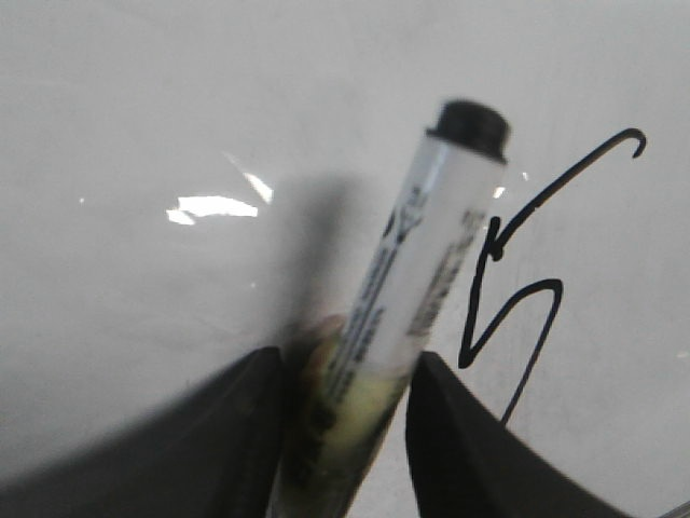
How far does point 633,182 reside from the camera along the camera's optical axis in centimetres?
16.4

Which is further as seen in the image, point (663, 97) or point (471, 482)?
point (663, 97)

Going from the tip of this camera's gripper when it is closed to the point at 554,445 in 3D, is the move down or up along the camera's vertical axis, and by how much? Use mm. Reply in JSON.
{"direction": "down", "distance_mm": 36}

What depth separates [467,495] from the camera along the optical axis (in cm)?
8.8

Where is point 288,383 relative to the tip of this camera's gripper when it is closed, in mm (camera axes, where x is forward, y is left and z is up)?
(5, 13, 0)

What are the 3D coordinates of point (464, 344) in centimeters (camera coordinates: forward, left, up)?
(15.1, -3.4, -3.0)

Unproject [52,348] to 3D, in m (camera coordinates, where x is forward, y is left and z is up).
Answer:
(0.098, 0.054, -0.020)

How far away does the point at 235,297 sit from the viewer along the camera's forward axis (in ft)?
0.37

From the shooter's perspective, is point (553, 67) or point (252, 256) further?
point (553, 67)

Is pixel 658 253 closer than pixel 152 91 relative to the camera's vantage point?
No

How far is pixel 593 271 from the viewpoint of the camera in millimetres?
165

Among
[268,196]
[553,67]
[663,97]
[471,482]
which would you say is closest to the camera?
[471,482]

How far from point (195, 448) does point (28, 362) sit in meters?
0.04

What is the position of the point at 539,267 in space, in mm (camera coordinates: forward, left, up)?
(155, -56, -9)

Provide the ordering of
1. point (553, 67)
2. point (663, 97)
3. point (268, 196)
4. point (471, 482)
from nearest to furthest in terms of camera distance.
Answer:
point (471, 482), point (268, 196), point (553, 67), point (663, 97)

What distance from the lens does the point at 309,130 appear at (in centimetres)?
11.2

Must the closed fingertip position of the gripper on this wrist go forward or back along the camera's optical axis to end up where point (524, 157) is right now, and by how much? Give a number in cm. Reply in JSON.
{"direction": "forward", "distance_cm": 2.6}

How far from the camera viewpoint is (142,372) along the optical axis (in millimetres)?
107

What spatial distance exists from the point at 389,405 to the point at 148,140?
0.218 feet

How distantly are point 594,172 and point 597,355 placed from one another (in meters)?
0.06

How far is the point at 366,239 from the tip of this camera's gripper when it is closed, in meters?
0.03

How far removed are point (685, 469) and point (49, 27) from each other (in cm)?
27.2

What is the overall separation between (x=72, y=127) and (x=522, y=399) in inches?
5.62

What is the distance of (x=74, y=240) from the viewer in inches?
3.78

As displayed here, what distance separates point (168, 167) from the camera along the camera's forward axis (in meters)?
0.10

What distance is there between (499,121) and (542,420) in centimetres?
10.1

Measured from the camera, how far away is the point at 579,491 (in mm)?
70
